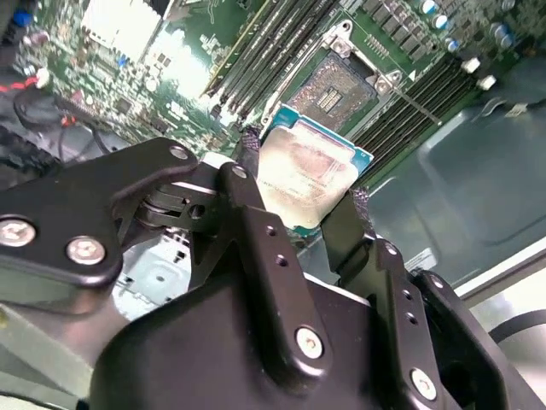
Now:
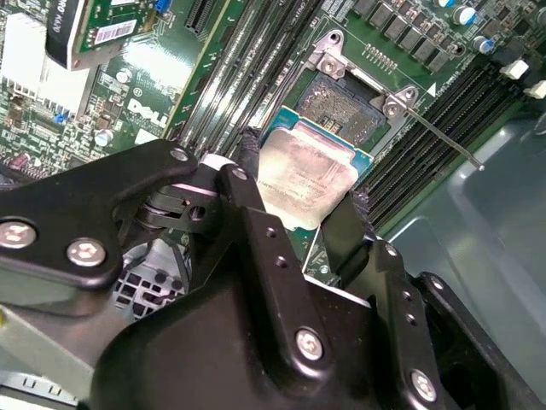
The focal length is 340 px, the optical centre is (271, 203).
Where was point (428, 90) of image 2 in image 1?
[409, 75]
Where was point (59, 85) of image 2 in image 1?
[126, 35]
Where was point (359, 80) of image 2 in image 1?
[360, 61]
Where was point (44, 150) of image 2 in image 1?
[98, 90]
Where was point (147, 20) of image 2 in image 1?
out of view
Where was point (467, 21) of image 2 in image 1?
[441, 26]
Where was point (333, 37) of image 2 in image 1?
[344, 25]
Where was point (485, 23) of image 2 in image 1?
[453, 29]
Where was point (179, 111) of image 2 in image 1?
[224, 66]
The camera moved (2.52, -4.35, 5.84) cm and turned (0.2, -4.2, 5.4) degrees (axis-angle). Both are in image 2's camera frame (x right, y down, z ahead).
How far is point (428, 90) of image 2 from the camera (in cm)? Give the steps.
Match in image 1: (409, 75)
Lens distortion: small
Without the rotation = (409, 75) rotated by (-0.2, 4.2, -5.4) degrees = (426, 58)
Shift in y = 58 - 90 = -32 px
Pixels from centre = 58 - 203 = -145 px
Depth = (focal length * move down - pixels from centre * move ahead) / shift = (340 * (-4.35) - (-145) * 5.84) / (-32) = (-1479 - (-846.8)) / (-32) = -632.2 / (-32) = 19.8 cm
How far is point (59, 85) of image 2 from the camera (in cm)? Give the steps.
Match in image 1: (126, 35)
Lens distortion: small
Without the rotation = (126, 35) rotated by (-0.2, 4.2, -5.4) degrees = (140, 54)
Shift in x = 140 - 59 = 81 px
Pixels from centre = 140 - 271 = -131 px
Depth = (focal length * move right - pixels from centre * move ahead) / shift = (340 * 2.52 - (-131) * 5.84) / 81 = (856.8 - (-765.04)) / 81 = 1621.84 / 81 = 20.0 cm
